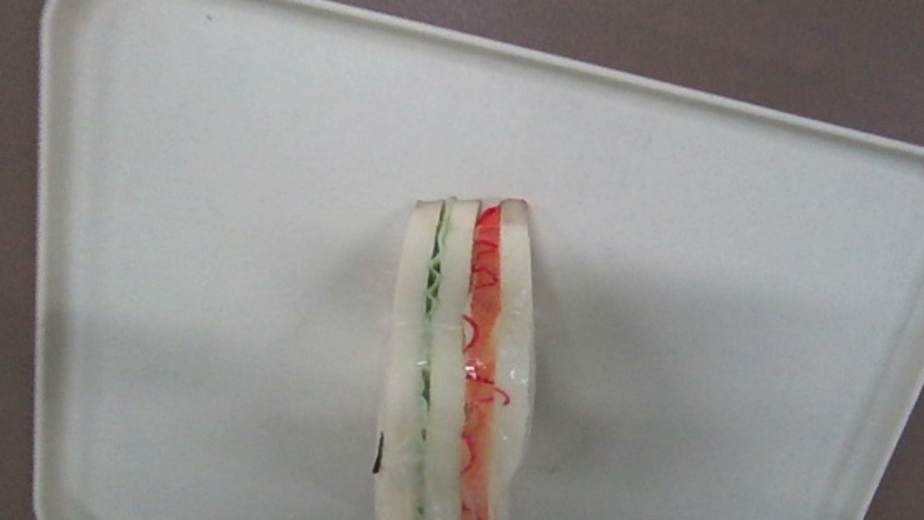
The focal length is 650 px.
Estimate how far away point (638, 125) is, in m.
0.260
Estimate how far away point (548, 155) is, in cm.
26.3
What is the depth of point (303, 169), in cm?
26.3
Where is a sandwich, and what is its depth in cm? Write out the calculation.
Position in the image: (455, 405)
Endpoints: (384, 389), (531, 404)
Apparent size = √((531 - 384)² + (404 - 389)²) = 148 px
Actual size ≈ 5.1 cm
Distance from the camera = focal length · actual size / apparent size = 650 · 5.1 / 148 = 22.4 cm
